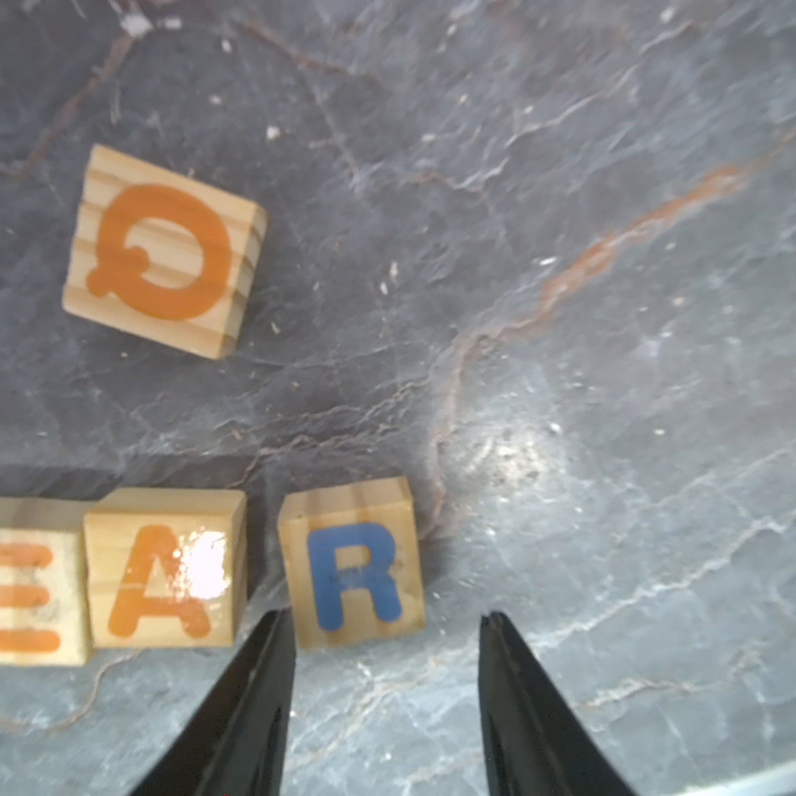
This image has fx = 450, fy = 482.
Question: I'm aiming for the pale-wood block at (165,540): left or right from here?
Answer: left

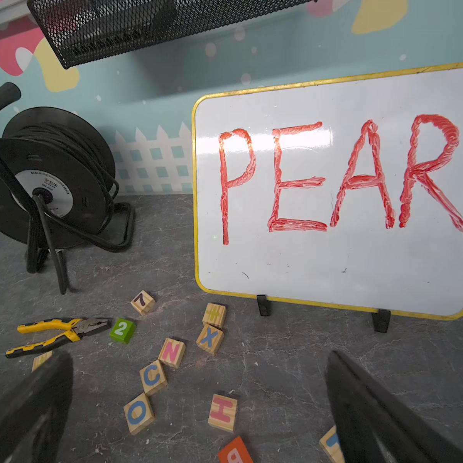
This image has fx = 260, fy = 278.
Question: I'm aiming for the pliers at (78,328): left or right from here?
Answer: left

